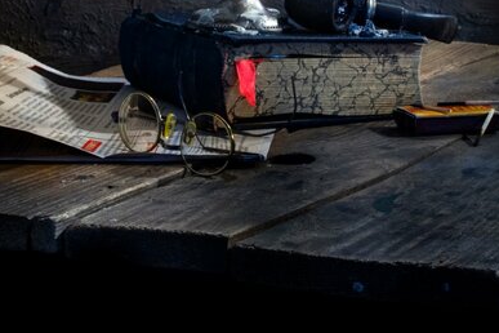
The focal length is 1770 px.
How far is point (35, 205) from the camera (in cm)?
117.7
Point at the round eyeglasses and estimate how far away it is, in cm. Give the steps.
Location: (172, 134)
Edges: (117, 114), (232, 154)
Apparent span = √((232 − 117)² + (154 − 114)²) = 122 px
Actual span ≈ 9.0 cm
Distance from the camera = focal length × actual span ÷ apparent span = 1770 × 9.0 ÷ 122 = 130.6 cm
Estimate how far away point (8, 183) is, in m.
1.231
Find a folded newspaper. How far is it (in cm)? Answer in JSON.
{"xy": [36, 115], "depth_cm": 135.3}
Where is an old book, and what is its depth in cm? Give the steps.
Location: (270, 71)
Edges: (120, 56), (419, 84)
Apparent span = √((419 − 120)² + (84 − 56)²) = 300 px
Actual span ≈ 23.6 cm
Distance from the camera = focal length × actual span ÷ apparent span = 1770 × 23.6 ÷ 300 = 139.2 cm
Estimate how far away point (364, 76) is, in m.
1.405
